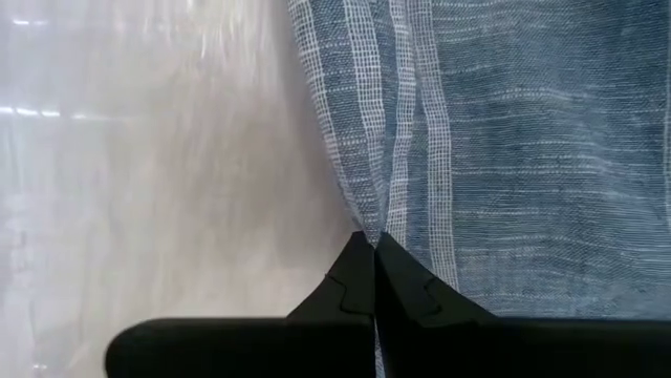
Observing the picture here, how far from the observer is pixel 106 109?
0.379 ft

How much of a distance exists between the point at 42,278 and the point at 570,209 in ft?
0.67

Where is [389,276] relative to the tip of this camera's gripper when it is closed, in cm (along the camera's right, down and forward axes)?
(0.1, 0.1, -3.3)

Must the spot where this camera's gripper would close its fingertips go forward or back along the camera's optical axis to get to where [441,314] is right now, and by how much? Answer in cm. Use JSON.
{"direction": "back", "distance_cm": 5.0}

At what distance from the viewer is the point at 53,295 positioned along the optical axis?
0.12 m

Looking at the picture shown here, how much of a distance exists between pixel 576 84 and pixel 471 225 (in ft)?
0.23

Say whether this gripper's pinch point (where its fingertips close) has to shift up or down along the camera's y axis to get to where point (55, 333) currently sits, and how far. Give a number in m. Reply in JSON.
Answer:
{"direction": "down", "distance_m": 0.035}

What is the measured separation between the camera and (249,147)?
0.12 m

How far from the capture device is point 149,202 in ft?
0.40

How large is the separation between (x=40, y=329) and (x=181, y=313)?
5.3cm

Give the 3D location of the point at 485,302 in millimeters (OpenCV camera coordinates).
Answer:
(61, 46, 139)

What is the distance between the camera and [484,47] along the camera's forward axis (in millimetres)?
128

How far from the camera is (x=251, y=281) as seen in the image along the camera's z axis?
129 millimetres

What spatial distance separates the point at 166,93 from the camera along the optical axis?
11.6cm

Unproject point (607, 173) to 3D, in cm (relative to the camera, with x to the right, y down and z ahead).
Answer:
(10.9, -0.7, 13.6)

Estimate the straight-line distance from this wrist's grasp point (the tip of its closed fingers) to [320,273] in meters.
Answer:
0.03

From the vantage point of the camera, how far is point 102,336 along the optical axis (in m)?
0.13

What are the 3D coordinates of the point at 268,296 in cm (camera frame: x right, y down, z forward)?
(-2.6, 4.1, 13.1)

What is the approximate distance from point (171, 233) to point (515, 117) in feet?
0.45

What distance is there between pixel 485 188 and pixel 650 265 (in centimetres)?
7.7

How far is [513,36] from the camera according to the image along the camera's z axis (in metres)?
0.13

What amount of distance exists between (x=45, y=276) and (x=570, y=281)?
0.670ft
